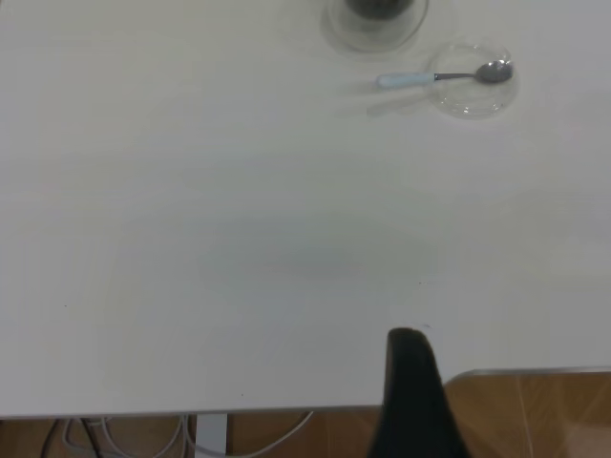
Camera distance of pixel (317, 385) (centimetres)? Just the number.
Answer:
45.6
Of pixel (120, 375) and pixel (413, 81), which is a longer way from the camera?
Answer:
pixel (413, 81)
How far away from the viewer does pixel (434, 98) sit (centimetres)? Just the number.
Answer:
57.1
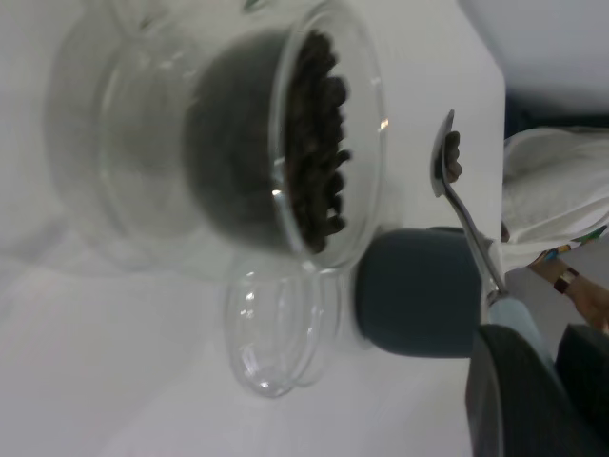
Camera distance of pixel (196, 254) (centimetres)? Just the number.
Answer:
26.5
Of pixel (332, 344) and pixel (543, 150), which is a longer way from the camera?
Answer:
pixel (543, 150)
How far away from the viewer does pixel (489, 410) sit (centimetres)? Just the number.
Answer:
11.0
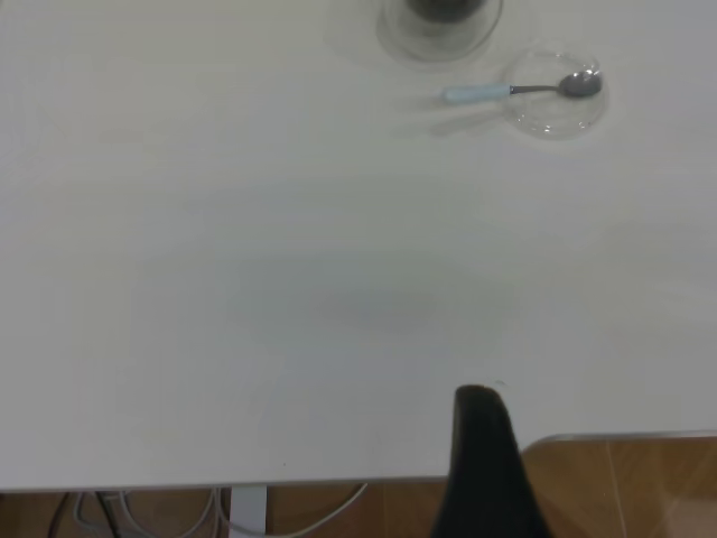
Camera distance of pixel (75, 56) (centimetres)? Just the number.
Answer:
59.5
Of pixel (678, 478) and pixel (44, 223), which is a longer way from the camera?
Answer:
pixel (678, 478)
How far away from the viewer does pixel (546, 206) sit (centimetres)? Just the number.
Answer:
53.4
